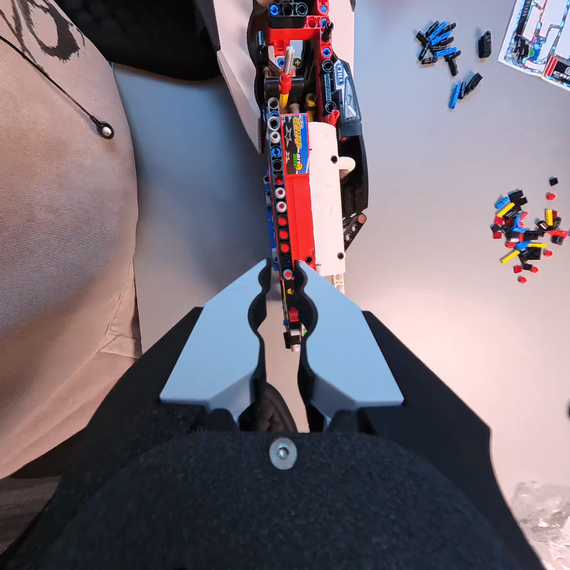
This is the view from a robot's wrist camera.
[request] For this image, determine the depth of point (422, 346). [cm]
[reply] 29.9 cm
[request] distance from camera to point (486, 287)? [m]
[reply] 0.300 m
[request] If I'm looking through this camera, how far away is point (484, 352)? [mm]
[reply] 308 mm
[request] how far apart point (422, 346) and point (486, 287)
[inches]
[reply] 4.3 in
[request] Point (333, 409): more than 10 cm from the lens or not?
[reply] No
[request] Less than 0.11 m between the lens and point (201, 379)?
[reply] Yes
